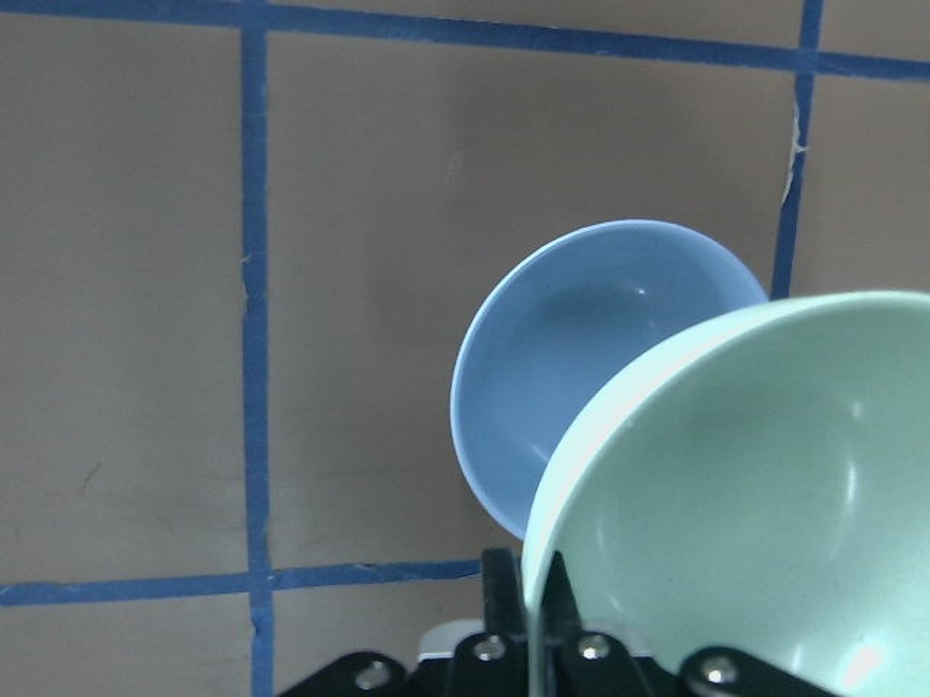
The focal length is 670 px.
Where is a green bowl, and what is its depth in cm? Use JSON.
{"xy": [734, 494], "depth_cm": 18.4}
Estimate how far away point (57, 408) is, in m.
0.282
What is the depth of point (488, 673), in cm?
10.7
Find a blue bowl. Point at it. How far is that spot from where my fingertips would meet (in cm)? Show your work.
Where the fingertips would meet: at (521, 592), depth: about 16.0 cm
Blue bowl: at (618, 286), depth: about 28.9 cm
Forward = object depth - fingertip depth = 28.9 - 16.0 = 12.9 cm
Right of the fingertips: about 5.2 cm
Down from the fingertips: about -8.5 cm
Total distance = sqrt(forward^2 + right^2 + down^2) = sqrt(12.9^2 + 5.2^2 + (-8.5)^2) = 16.3 cm
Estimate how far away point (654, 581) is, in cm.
18.5
